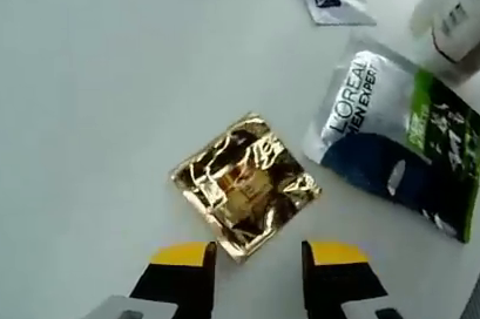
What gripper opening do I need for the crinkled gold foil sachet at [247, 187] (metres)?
0.063

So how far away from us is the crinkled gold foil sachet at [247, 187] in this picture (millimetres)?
138

